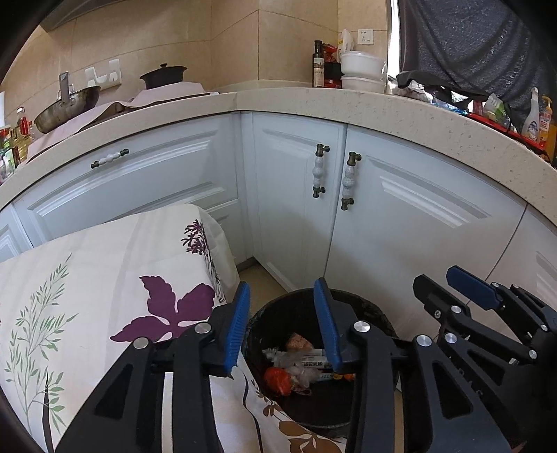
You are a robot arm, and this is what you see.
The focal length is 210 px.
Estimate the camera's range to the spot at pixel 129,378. 2.0 inches
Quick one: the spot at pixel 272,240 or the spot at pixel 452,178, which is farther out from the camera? the spot at pixel 272,240
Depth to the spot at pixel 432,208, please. 10.9 inches
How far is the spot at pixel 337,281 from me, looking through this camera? 21.3 inches
